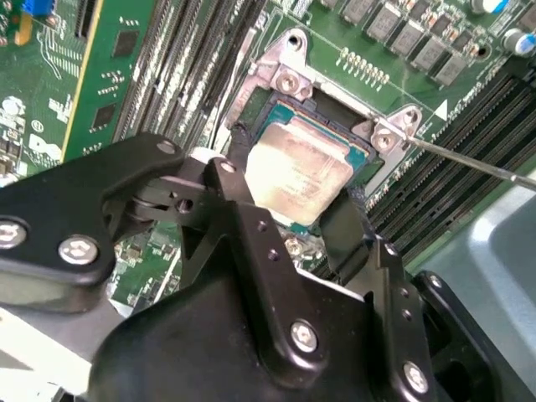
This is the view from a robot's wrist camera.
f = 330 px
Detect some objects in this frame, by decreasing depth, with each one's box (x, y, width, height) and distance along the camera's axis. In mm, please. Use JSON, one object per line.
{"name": "green RAM module", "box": [63, 0, 92, 160], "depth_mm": 106}
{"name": "green motherboard", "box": [0, 0, 536, 308], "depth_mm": 103}

